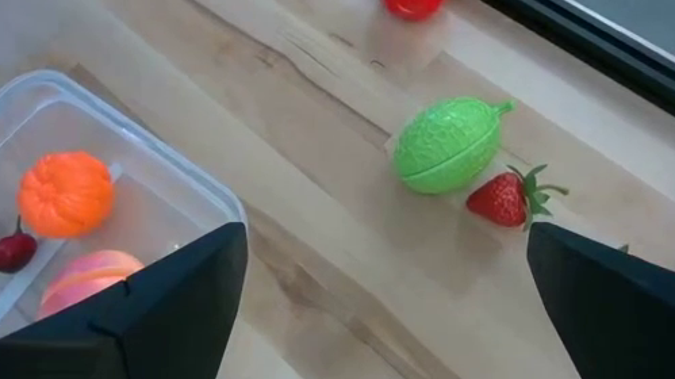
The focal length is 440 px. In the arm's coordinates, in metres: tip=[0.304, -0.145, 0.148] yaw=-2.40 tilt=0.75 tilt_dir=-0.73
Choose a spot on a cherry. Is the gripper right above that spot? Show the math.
Cherry: at (14, 253)
Where the gripper would land: (402, 303)
Error right in the image ≈ -0.231 m
Error up in the image ≈ 0.026 m
Image right, in the arm's axes = (cos(yaw), sin(yaw)) = (cos(-2.40), sin(-2.40)) = (-0.737, -0.675)
Image up, in the arm's axes = (-sin(yaw), cos(yaw)) = (0.675, -0.737)
Move = error right · image right + error up · image up = -0.231 · (-0.737, -0.675) + 0.026 · (0.675, -0.737) = (0.188, 0.137) m
Target = tip + move = (0.304, -0.145) + (0.188, 0.137) = (0.492, -0.008) m
Distance to move = √(0.188² + 0.137²) = 0.233 m
Lined up (within 0.02 m)? 0.233 ≥ 0.02, so no
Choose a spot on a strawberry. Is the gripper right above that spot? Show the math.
Strawberry: at (503, 199)
Where the gripper would land: (402, 303)
Error right in the image ≈ 0.059 m
Error up in the image ≈ 0.052 m
Image right, in the arm's axes = (cos(yaw), sin(yaw)) = (cos(-2.40), sin(-2.40)) = (-0.737, -0.675)
Image up, in the arm's axes = (-sin(yaw), cos(yaw)) = (0.675, -0.737)
Move = error right · image right + error up · image up = 0.059 · (-0.737, -0.675) + 0.052 · (0.675, -0.737) = (-0.008, -0.078) m
Target = tip + move = (0.304, -0.145) + (-0.008, -0.078) = (0.296, -0.223) m
Distance to move = √((-0.008)² + (-0.078)²) = 0.078 m
Lined up (within 0.02 m)? 0.078 ≥ 0.02, so no
